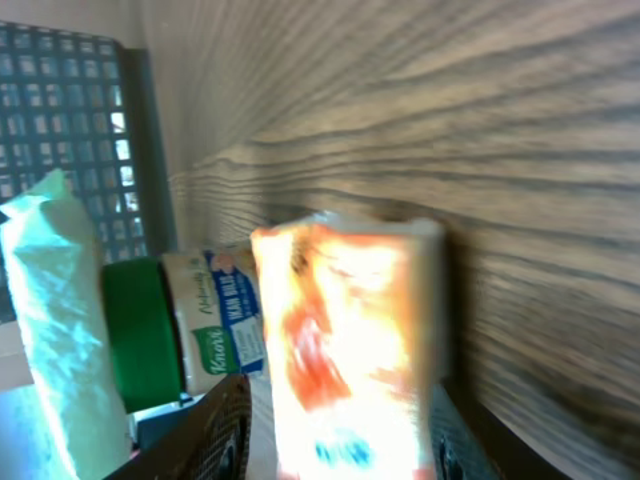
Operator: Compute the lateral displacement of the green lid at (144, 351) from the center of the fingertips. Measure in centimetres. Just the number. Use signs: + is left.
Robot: 7.8
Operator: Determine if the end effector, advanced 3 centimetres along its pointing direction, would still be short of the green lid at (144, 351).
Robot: yes
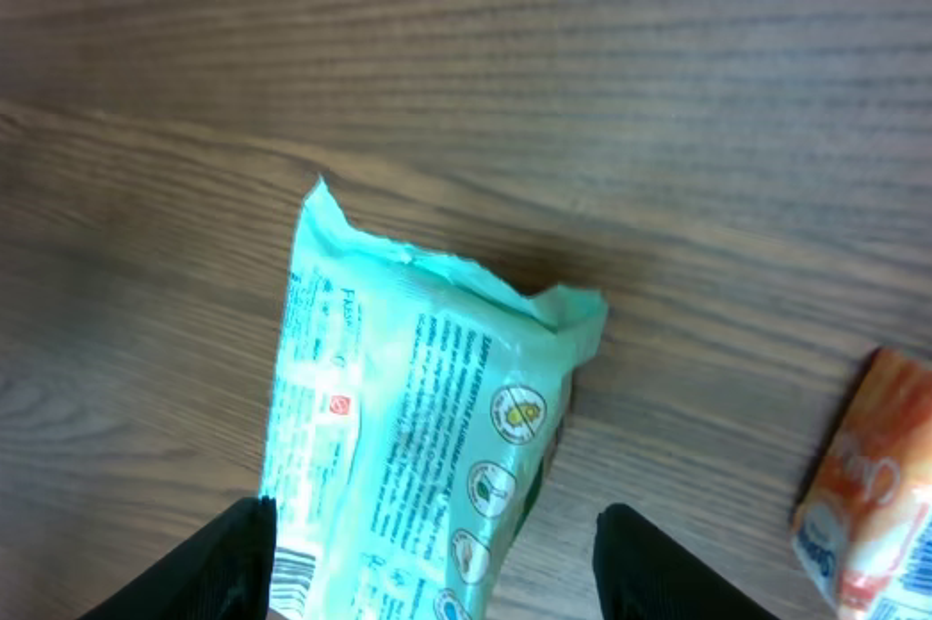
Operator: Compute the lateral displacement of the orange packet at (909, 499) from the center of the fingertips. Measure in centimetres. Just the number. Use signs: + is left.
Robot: -12.3
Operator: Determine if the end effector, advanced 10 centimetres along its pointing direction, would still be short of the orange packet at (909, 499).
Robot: no
